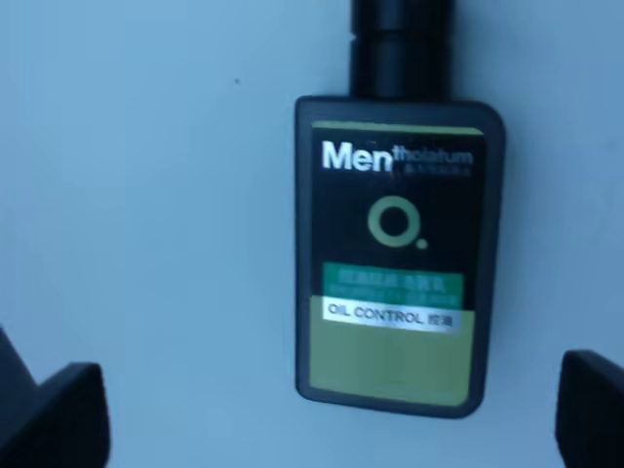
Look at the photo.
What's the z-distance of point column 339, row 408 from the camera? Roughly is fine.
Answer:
around 0.24 meters
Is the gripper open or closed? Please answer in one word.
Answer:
Open
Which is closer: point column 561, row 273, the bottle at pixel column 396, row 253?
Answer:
the bottle at pixel column 396, row 253
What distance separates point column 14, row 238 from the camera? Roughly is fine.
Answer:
around 0.25 meters
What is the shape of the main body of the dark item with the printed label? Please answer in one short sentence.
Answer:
It is roughly rectangular with rounded corners.
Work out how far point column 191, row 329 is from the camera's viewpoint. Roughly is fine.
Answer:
around 0.24 meters
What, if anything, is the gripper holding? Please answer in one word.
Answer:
Nothing
